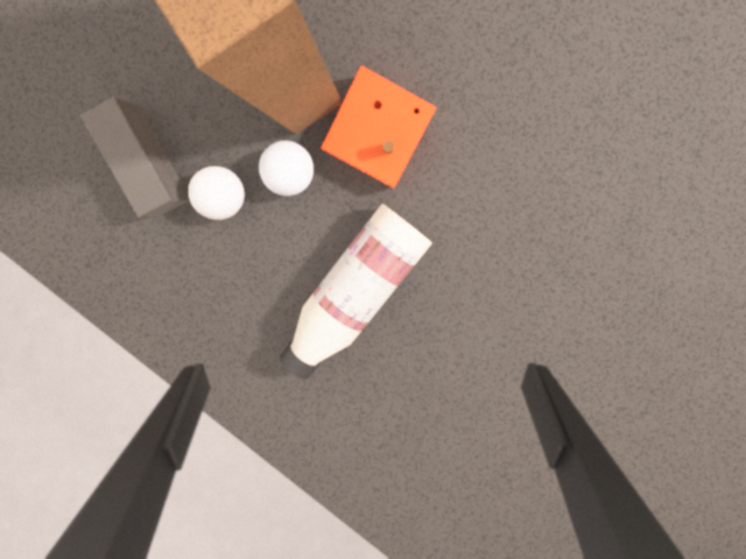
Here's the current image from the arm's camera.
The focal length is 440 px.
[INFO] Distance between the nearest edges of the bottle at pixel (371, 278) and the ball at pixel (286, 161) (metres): 0.053 meters
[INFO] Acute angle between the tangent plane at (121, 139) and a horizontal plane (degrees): 0°
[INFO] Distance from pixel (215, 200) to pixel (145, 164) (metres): 0.057 meters
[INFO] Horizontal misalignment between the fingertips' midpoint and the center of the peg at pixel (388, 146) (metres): 0.079 meters
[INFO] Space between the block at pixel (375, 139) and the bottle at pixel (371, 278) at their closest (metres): 0.015 meters
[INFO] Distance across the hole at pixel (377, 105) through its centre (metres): 0.006 meters
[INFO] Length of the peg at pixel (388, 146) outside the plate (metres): 0.018 meters
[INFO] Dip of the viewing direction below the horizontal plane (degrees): 79°
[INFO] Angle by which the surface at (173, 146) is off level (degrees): 0°
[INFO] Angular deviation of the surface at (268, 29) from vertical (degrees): 0°
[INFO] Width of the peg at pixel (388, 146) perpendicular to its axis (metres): 0.008 meters
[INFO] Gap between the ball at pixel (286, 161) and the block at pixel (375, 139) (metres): 0.011 meters
